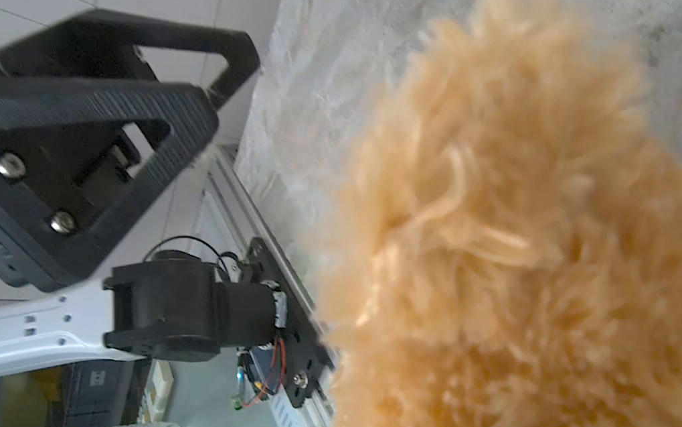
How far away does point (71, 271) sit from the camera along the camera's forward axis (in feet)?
0.652

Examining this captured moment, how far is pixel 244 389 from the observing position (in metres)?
0.521

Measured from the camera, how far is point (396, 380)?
0.069 metres

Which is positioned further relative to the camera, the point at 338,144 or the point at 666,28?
the point at 338,144

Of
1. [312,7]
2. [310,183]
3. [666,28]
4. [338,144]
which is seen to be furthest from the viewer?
[312,7]

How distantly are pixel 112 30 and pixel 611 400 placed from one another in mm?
260

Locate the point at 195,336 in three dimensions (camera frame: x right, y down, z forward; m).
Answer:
(-0.126, 0.106, 0.424)

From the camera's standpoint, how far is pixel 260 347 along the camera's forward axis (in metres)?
0.495

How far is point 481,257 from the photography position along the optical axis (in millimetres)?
66

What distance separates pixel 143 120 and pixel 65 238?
5.2 cm

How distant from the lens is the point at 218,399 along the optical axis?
2.044 ft

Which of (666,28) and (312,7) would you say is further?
(312,7)

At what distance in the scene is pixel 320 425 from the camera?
414 mm

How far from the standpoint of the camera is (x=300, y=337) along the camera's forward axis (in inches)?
17.74

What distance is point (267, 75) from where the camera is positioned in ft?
2.013

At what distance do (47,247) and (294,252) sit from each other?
31.6cm

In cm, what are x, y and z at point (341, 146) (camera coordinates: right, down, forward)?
(0.3, -5.6, 45.5)

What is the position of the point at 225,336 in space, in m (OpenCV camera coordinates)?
(-0.107, 0.114, 0.452)

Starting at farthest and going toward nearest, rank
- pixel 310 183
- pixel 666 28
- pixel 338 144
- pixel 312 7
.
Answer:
pixel 312 7, pixel 310 183, pixel 338 144, pixel 666 28

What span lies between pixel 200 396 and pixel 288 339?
28.3cm

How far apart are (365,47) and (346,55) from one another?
3.1cm
